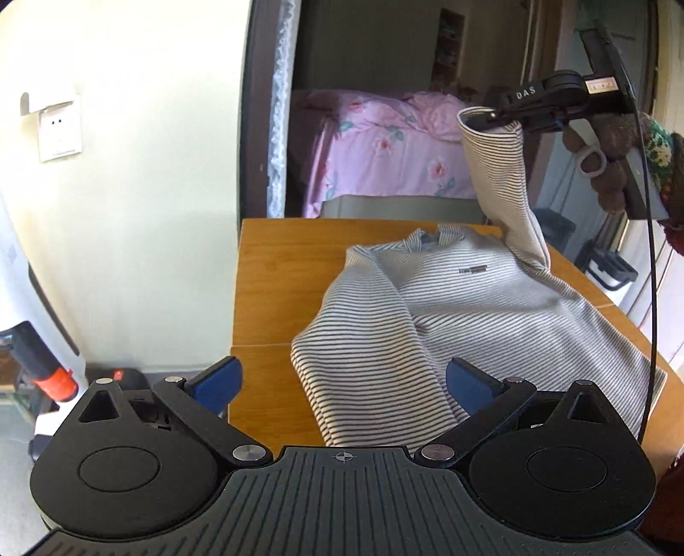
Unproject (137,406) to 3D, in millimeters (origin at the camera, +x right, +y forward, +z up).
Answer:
(-63, 78, -39)

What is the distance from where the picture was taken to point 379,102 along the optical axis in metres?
1.178

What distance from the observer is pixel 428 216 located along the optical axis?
154.8 centimetres

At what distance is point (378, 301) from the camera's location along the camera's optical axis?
0.974 feet

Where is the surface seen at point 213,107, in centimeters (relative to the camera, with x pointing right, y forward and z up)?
(-22.4, 47.2, 30.1)

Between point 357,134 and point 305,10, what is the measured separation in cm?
270.9

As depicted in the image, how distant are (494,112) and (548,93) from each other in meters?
0.066

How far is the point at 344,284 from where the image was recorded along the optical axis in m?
0.307

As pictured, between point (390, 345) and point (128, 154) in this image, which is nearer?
point (390, 345)

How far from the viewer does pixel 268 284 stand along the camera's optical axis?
1.259 feet

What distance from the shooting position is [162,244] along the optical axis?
590 mm

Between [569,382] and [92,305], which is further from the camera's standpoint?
[92,305]

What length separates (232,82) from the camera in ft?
1.489

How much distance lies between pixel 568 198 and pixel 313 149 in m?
1.284

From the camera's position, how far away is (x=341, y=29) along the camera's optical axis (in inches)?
97.44

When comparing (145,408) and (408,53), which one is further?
(408,53)

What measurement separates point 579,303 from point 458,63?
11.464 feet

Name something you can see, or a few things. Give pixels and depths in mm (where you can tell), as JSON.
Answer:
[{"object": "grey-and-white striped long-sleeved shirt", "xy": [462, 308], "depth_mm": 315}, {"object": "pink floral cover", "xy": [385, 150], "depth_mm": 1278}, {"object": "socket", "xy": [58, 133]}, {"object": "wooden table", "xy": [274, 274], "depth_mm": 401}, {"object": "cable", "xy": [652, 256]}]
